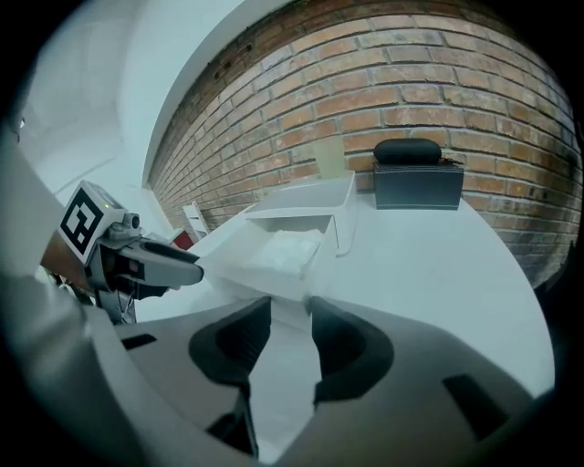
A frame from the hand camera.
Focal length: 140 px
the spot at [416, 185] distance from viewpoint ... 8.8 inches
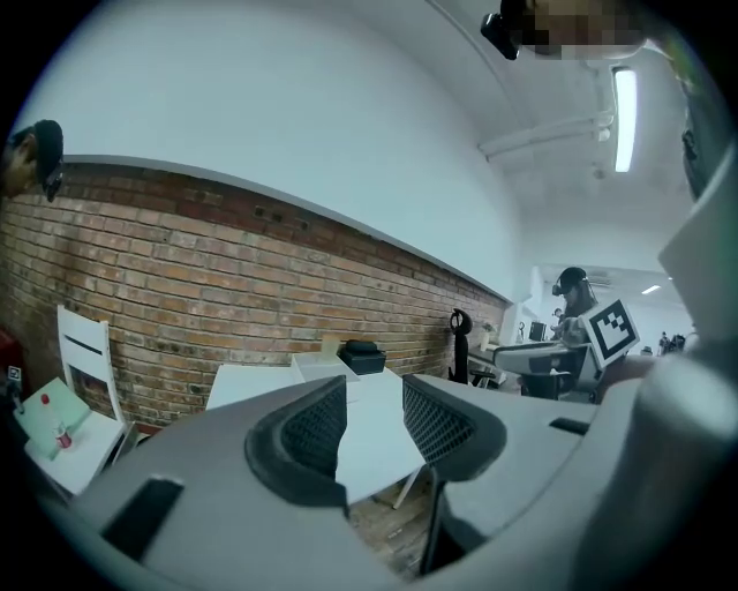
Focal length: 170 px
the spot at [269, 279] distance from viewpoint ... 24.8 inches
